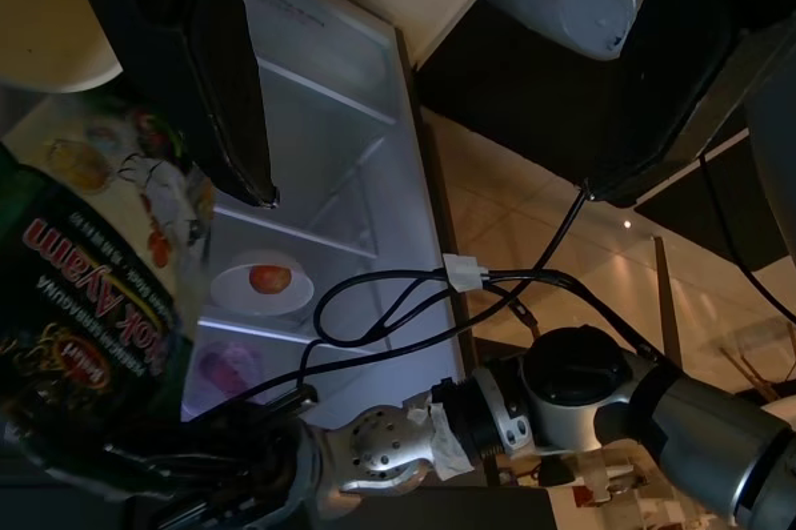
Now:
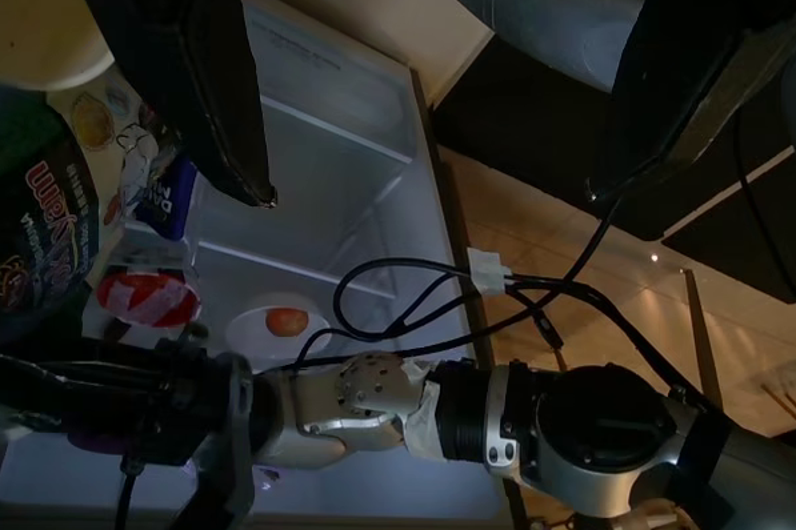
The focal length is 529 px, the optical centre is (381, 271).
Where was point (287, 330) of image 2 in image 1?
[270, 288]
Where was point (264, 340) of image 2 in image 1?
[248, 297]
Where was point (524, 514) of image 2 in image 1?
[495, 466]
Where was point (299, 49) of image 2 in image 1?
[283, 4]
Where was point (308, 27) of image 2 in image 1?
out of view
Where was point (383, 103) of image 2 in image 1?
[367, 62]
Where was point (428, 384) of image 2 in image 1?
moved
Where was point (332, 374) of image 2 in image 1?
moved
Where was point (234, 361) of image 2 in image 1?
moved
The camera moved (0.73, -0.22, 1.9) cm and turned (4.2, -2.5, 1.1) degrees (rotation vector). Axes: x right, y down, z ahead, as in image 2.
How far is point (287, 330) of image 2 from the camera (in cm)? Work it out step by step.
In image 1: (270, 288)
Lens distortion: small
With the camera's turn undone = (270, 288) rotated by (-4.2, 2.5, -1.1) degrees = (294, 329)
Shift in x = 294 - 287 = 7 px, too small to triangulate
Depth ≈ 74.2 cm
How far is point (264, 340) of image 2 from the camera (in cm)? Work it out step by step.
In image 1: (248, 297)
Lens distortion: small
With the camera's turn undone = (248, 297) rotated by (-4.2, 2.5, -1.1) degrees = (272, 338)
Shift in x = 272 - 264 = 8 px, too small to triangulate
Depth ≈ 71.9 cm
